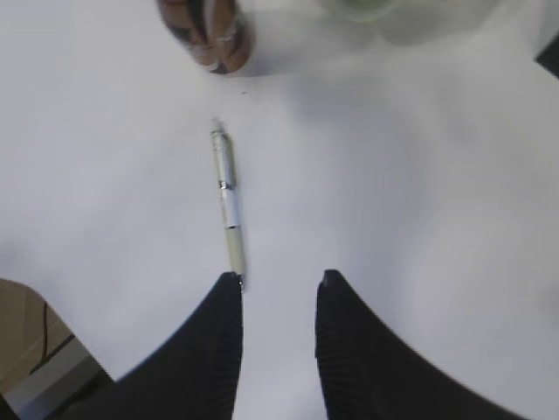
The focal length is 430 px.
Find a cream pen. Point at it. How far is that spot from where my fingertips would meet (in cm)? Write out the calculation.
Where the fingertips would meet: at (277, 282), depth: about 12.1 cm
Cream pen: at (228, 206), depth: about 36.7 cm
Forward = object depth - fingertip depth = 36.7 - 12.1 = 24.6 cm
Right of the fingertips: about -4.4 cm
Down from the fingertips: about -1.4 cm
Distance = sqrt(forward^2 + right^2 + down^2) = sqrt(24.6^2 + (-4.4)^2 + (-1.4)^2) = 25.0 cm
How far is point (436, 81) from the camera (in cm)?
35.8
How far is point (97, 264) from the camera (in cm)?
38.4
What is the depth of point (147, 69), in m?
0.395
